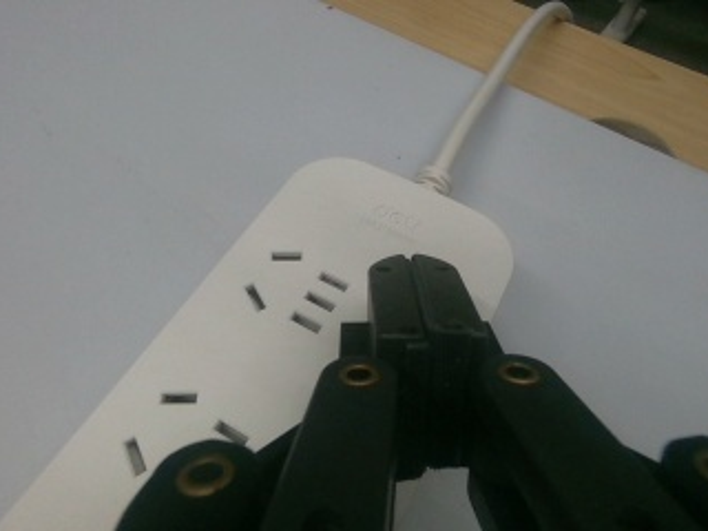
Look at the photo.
(1) Less than 6 cm between the lens and the strip near (244,341)?
Solution: No
(2) What is the direct line distance between pixel (206,169) and the strip near (244,341) in cm?
Solution: 9.2 cm
(3) distance from camera to pixel (673,40) in cm?
Solution: 136.9 cm
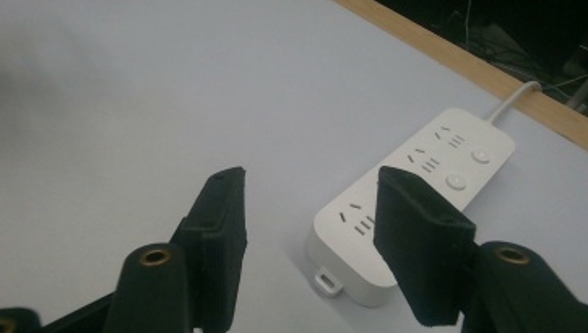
(4) Less than 51 cm between the lens and the power strip near (436,163)?
Solution: Yes
(5) What is the direct line distance between pixel (158,189) and pixel (337,280) in cm?
Solution: 15.1 cm
(6) distance from camera to pixel (337,280) in cm?
Solution: 23.0 cm
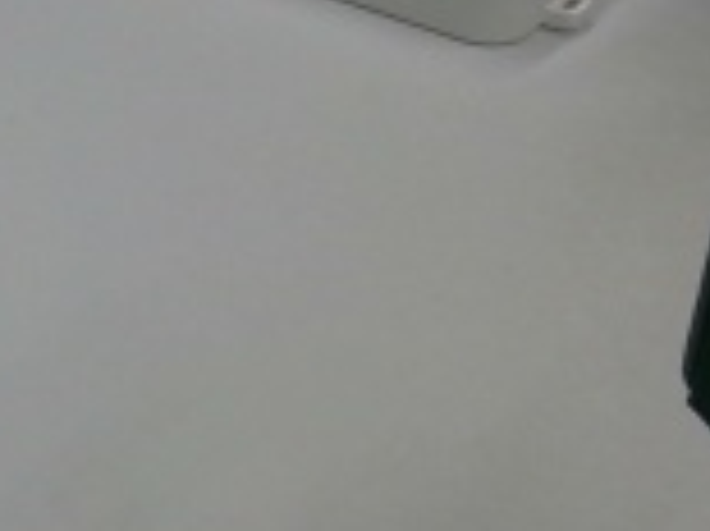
(7) Less than 9.8 cm between the lens and pixel (148,414)?
Solution: No
(8) What is the direct line distance between pixel (93,382) and pixel (428,80) in cm?
Solution: 16.6 cm
(9) distance from camera to pixel (428,80) in cm?
Solution: 34.2 cm
